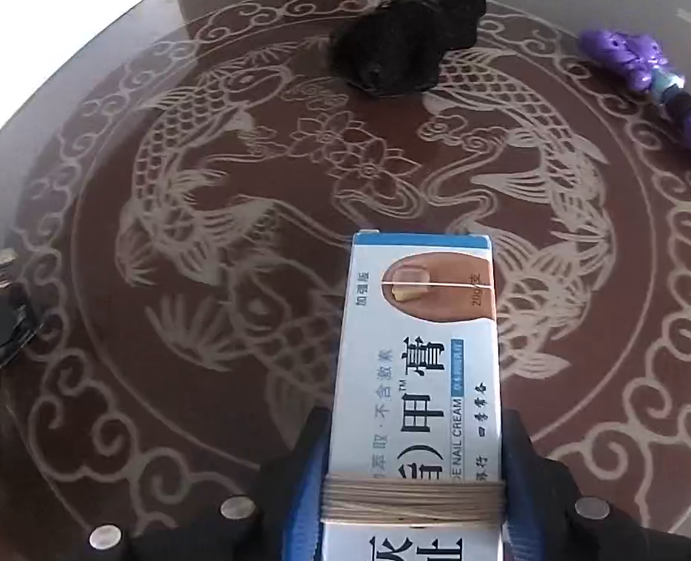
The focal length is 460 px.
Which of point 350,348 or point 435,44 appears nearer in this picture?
point 350,348

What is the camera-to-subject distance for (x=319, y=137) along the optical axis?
0.625 ft

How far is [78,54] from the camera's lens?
275 mm

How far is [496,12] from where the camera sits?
237 millimetres

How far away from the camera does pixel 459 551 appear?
0.089 meters

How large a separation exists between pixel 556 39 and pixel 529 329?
189 mm

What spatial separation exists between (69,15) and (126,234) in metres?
0.223

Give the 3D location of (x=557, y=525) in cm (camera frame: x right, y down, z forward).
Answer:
(3.9, 4.6, 7.0)

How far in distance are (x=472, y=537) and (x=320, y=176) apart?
14.0cm

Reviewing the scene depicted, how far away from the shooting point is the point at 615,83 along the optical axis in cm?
19.9

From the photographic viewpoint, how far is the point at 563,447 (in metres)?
0.121

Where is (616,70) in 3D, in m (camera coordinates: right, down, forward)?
(0.135, -0.112, 0.187)

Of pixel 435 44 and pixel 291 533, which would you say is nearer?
pixel 291 533

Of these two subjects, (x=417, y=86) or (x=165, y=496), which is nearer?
(x=165, y=496)

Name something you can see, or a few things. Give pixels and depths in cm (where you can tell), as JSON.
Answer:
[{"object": "round glass table", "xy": [108, 316]}, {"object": "purple toy", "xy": [677, 94], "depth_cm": 16.6}]

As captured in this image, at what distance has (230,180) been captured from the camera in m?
0.184

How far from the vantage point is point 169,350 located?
0.151 metres

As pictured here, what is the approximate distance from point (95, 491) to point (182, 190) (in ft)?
0.408
